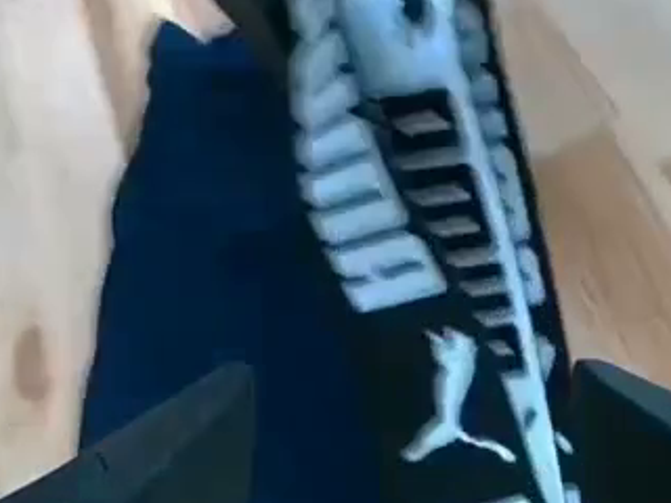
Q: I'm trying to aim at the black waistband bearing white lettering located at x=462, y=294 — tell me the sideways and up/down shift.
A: Right: 1.1 centimetres, up: 0.3 centimetres
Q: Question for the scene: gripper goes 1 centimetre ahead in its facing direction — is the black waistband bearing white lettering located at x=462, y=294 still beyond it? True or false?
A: True
